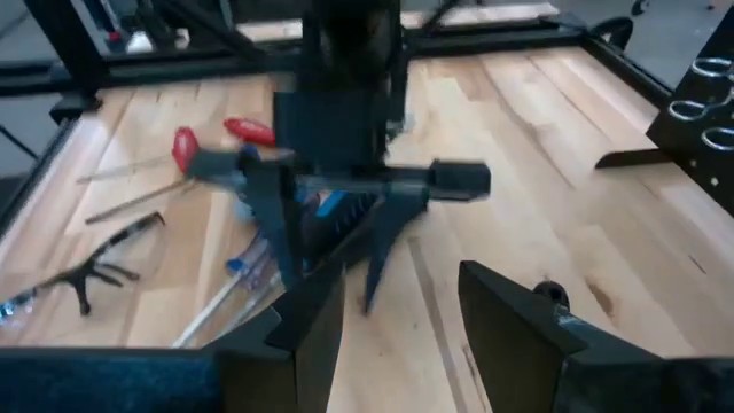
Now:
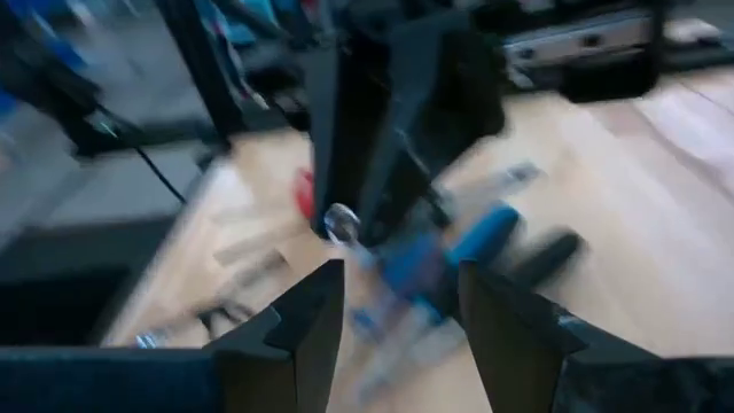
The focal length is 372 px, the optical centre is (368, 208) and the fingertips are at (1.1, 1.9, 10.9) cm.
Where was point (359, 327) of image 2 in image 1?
[233, 273]
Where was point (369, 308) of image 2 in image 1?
[242, 255]
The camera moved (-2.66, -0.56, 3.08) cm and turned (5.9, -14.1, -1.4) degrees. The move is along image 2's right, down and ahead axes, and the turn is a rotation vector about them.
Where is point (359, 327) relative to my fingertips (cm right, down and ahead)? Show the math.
In image 1: (233, 273)
Lens distortion: small
With the camera's turn undone = (233, 273) rotated by (-5.9, 14.1, 1.4) degrees = (326, 306)
Disparity in x = 326 - 359 = -33 px
Pixels from centre = 326 - 368 = -42 px
Depth = (focal length · move right - pixels from centre · move ahead) / disparity = (372 · (-2.66) - (-42) · 3.08) / (-33) = (-989.52 - (-129.36)) / (-33) = -860.16 / (-33) = 26.1 cm
Right of the camera = (x - centre x) · depth / focal length = (359 - 368) · 26.1 / 372 = -0.6 cm
Down from the camera = (y - centre y) · depth / focal length = (327 - 208) · 26.1 / 372 = 8.3 cm
Offset = (right, down, depth) - fingertips = (-0.6, 8.3, 26.1) - (1.1, 1.9, 10.9) = (-1.7, 6.4, 15.2) cm
Would the fingertips close on that exact spot? no
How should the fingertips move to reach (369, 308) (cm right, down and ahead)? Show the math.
In image 1: (242, 255)
Lens distortion: small
With the camera's turn undone = (242, 255) rotated by (-5.9, 14.1, 1.4) degrees = (335, 289)
Disparity in x = 335 - 369 = -34 px
Pixels from centre = 335 - 368 = -33 px
Depth = (focal length · move right - pixels from centre · move ahead) / disparity = (372 · (-2.66) - (-33) · 3.08) / (-34) = (-989.52 - (-101.64)) / (-34) = -887.88 / (-34) = 26.1 cm
Right of the camera = (x - centre x) · depth / focal length = (369 - 368) · 26.1 / 372 = 0.1 cm
Down from the camera = (y - centre y) · depth / focal length = (308 - 208) · 26.1 / 372 = 7.0 cm
Offset = (right, down, depth) - fingertips = (0.1, 7.0, 26.1) - (1.1, 1.9, 10.9) = (-1.0, 5.1, 15.2) cm
Would the fingertips close on that exact spot? no
